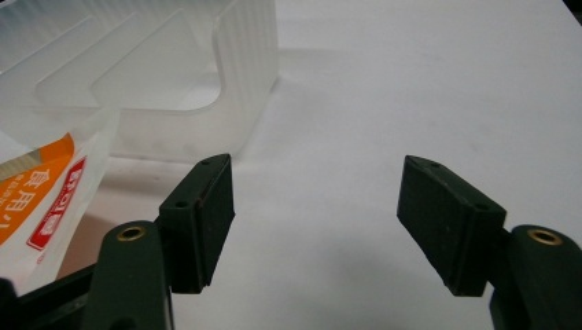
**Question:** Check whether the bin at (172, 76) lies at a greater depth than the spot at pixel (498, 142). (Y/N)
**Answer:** Y.

